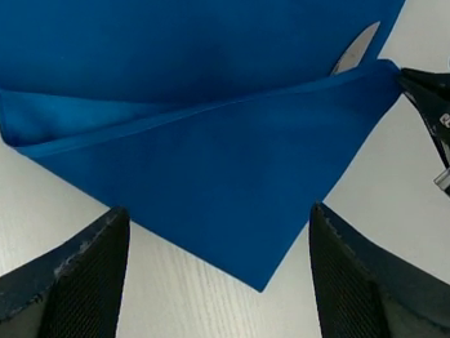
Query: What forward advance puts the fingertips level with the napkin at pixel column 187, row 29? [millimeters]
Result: 241mm
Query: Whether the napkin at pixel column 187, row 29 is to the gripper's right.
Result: no
